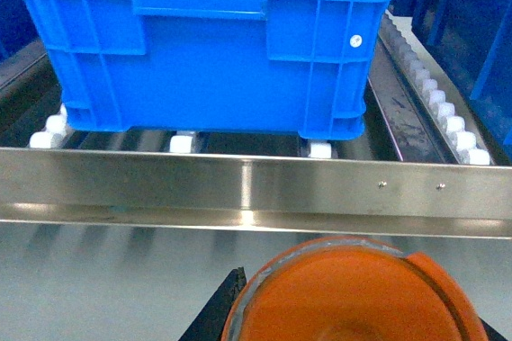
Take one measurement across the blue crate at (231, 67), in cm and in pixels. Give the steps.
Actual size ≈ 28.6 cm
Endpoints: (54, 67), (368, 67)
Apparent size = 368 − 54 = 314 px
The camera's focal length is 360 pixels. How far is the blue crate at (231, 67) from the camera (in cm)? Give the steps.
Distance from the camera = focal length × actual size ÷ apparent size = 360 × 28.6 ÷ 314 = 32.8 cm
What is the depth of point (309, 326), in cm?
6.5
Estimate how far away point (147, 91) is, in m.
0.338
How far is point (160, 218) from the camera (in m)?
0.373
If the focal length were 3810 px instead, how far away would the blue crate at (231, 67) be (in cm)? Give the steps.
Distance from the camera = focal length × actual size ÷ apparent size = 3810 × 28.6 ÷ 314 = 347.0 cm
